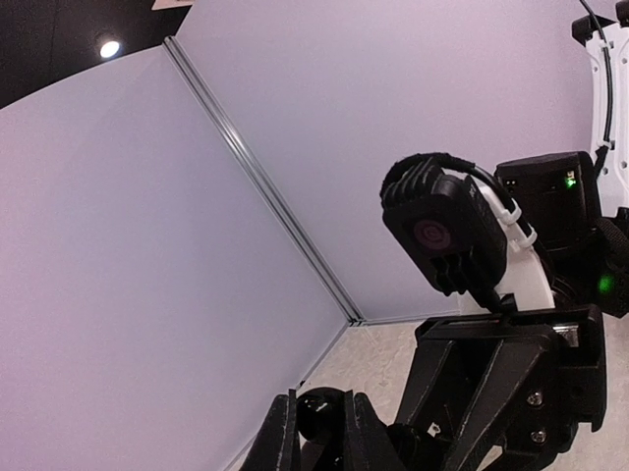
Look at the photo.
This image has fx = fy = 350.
| range to pixel [26, 113] | 54.7 cm |
| pixel [172, 347] or pixel [541, 346] in front | Pixel [541, 346] |
| pixel [132, 78] depth | 73.2 cm |
| closer: pixel [92, 133] or pixel [570, 403] | Pixel [570, 403] |
| depth at pixel [226, 436] | 67.6 cm |
| direct distance pixel [172, 347]–pixel [226, 436] | 23.8 cm |
| pixel [26, 113] ↔ pixel [541, 346] distance | 90.6 cm |
